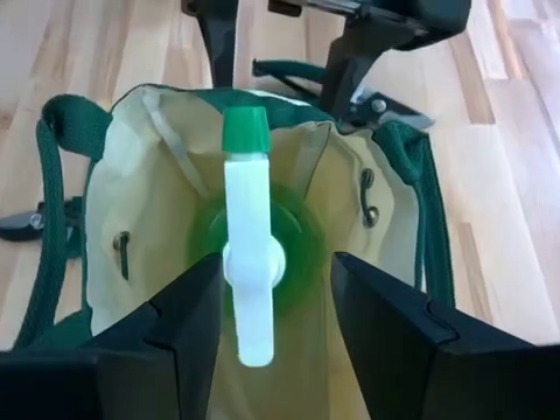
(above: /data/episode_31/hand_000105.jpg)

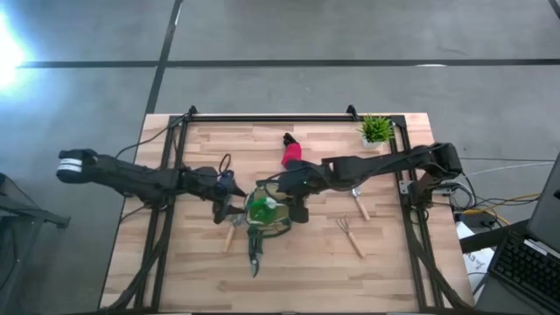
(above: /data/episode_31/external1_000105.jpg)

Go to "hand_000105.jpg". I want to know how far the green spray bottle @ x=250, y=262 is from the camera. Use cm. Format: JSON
{"result_cm": 13.0}
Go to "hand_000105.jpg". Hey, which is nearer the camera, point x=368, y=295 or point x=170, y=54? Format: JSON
{"result": "point x=368, y=295"}
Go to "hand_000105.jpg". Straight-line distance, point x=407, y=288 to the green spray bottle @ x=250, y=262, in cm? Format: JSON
{"result_cm": 5.9}
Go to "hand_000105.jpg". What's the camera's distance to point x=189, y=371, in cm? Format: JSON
{"result_cm": 6.6}
